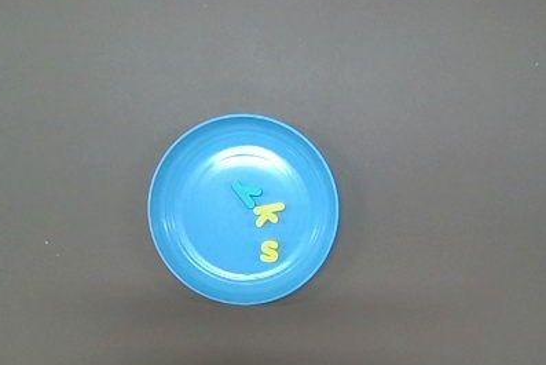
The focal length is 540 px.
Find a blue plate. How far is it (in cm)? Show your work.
Location: (241, 194)
Opposite edges: (147, 209), (337, 209)
Apparent size = 337 - 147 = 190 px
True size ≈ 19.6 cm
Distance = focal length * true size / apparent size = 540 * 19.6 / 190 = 55.7 cm
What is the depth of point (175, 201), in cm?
55.9
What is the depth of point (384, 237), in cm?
58.5
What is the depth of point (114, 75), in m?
0.558
